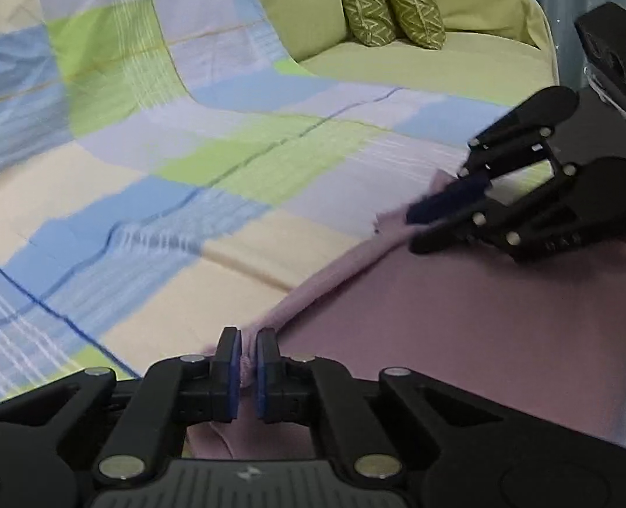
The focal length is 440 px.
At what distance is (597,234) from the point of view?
18.9 centimetres

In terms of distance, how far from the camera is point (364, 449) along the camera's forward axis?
2.60 inches

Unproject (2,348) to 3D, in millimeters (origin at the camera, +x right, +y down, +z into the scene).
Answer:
(-176, 57, 200)

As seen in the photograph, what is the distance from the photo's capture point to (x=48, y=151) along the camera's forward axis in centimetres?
39.7

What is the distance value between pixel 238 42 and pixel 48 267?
470 mm

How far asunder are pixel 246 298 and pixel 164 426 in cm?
16.5

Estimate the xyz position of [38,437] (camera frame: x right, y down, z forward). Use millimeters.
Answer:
(-44, 31, 56)

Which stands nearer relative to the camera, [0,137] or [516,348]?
[516,348]

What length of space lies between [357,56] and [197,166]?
638 millimetres

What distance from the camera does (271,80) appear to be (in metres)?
0.588

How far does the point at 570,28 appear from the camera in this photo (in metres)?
1.162

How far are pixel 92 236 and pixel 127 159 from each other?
14.5 cm

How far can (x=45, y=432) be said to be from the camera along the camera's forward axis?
0.190 feet

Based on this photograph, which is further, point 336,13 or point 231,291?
point 336,13

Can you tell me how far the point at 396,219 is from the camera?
27.9cm

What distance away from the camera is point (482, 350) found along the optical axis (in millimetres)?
185

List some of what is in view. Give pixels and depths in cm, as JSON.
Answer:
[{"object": "checked blue-green bedsheet", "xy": [19, 121], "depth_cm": 35.6}, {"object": "pink garment", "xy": [456, 324], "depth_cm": 20.0}]

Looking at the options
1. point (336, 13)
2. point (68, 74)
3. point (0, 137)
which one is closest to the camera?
point (0, 137)
